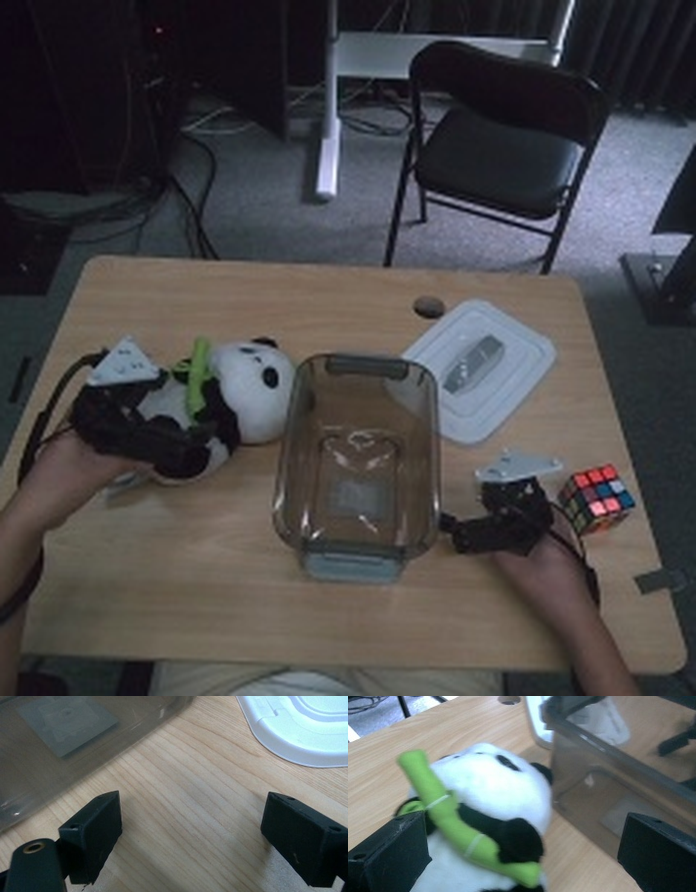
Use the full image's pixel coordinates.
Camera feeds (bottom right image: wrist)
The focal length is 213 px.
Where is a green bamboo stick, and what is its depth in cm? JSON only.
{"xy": [458, 824], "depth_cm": 14.1}
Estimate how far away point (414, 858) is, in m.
0.077
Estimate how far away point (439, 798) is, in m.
0.139
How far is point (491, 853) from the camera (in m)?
0.133
